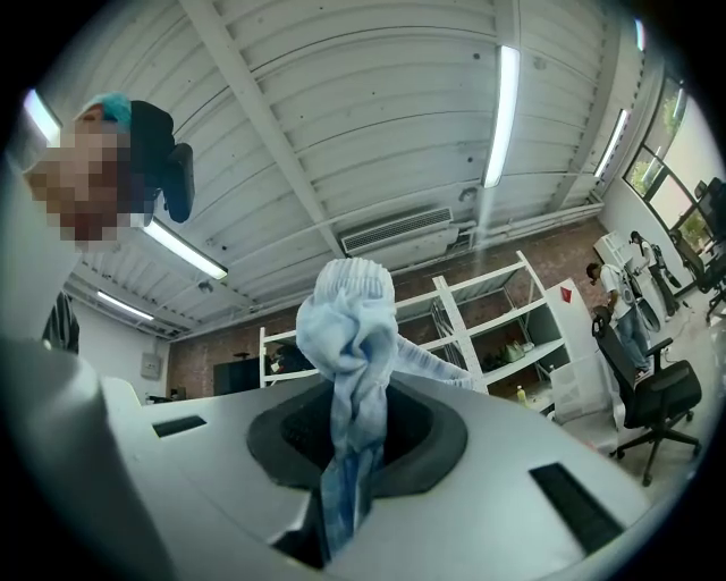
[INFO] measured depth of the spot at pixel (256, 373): 1.9 m.
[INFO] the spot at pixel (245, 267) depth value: 2.2 m.
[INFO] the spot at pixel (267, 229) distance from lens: 1.8 m.
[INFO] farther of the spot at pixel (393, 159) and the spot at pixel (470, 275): The spot at pixel (470, 275).
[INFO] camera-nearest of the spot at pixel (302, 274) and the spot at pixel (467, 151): The spot at pixel (467, 151).
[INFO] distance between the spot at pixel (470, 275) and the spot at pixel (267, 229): 2.7 m.
